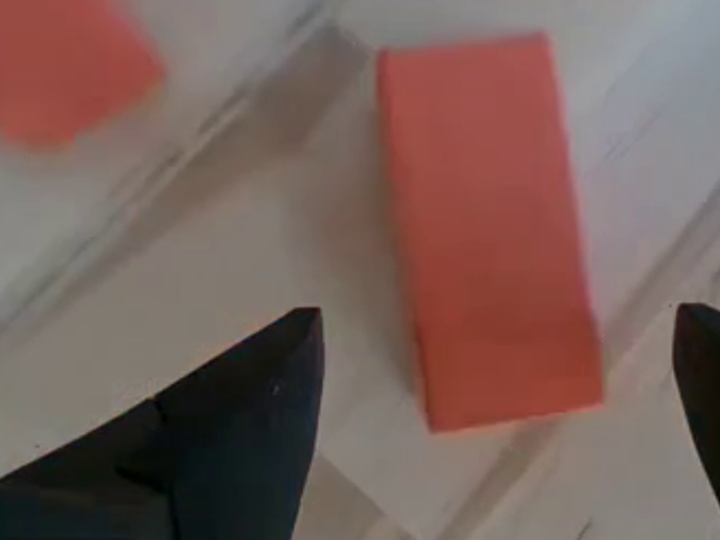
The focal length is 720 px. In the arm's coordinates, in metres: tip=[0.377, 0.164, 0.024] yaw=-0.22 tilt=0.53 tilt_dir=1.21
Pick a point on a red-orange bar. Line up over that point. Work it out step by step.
Red-orange bar: pixel (23, 42)
Going straight down, the gripper lands at: (503, 333)
Gap right in the image ≈ -0.074 m
Gap up in the image ≈ 0.043 m
Image right, in the arm's axes = (cos(yaw), sin(yaw)) = (cos(-0.22), sin(-0.22)) = (0.976, -0.218)
Image up, in the arm's axes = (-sin(yaw), cos(yaw)) = (0.218, 0.976)
Move = gap right × image right + gap up × image up = -0.074 × (0.976, -0.218) + 0.043 × (0.218, 0.976) = (-0.063, 0.058) m
Target = tip + move = (0.377, 0.164) + (-0.063, 0.058) = (0.314, 0.222) m
Length of the move = √((-0.063)² + 0.058²) = 0.086 m
Lined up to begin with (within 0.02 m)? 0.086 ≥ 0.02, so no
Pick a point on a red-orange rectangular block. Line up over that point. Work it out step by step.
Red-orange rectangular block: pixel (466, 97)
Going straight down, the gripper lands at: (503, 333)
Gap right in the image ≈ -0.005 m
Gap up in the image ≈ 0.038 m
Image right, in the arm's axes = (cos(yaw), sin(yaw)) = (cos(-0.22), sin(-0.22)) = (0.976, -0.218)
Image up, in the arm's axes = (-sin(yaw), cos(yaw)) = (0.218, 0.976)
Move = gap right × image right + gap up × image up = -0.005 × (0.976, -0.218) + 0.038 × (0.218, 0.976) = (0.003, 0.038) m
Target = tip + move = (0.377, 0.164) + (0.003, 0.038) = (0.380, 0.202) m
Length of the move = √(0.003² + 0.038²) = 0.038 m
Lined up to begin with (within 0.02 m)? 0.038 ≥ 0.02, so no
